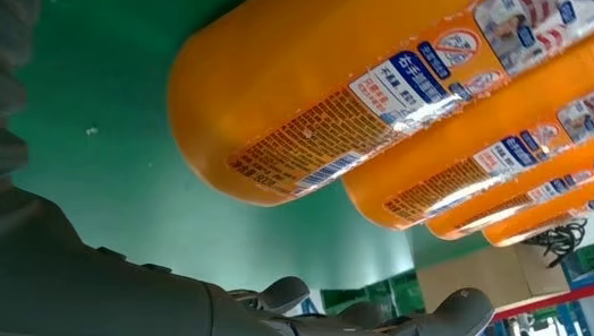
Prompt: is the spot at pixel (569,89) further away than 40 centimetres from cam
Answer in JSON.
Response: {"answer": false}

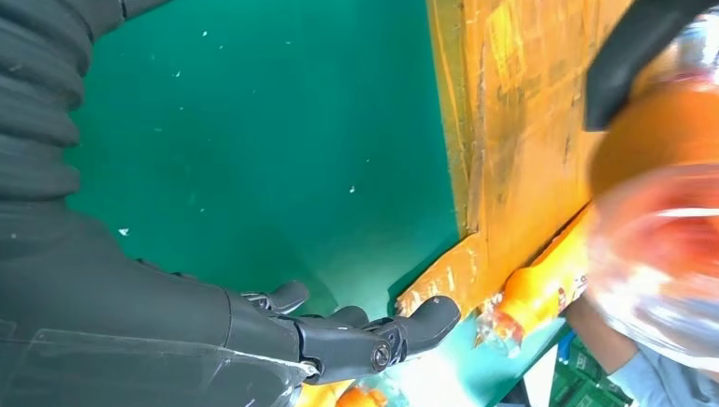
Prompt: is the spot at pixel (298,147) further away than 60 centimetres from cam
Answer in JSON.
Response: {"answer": false}

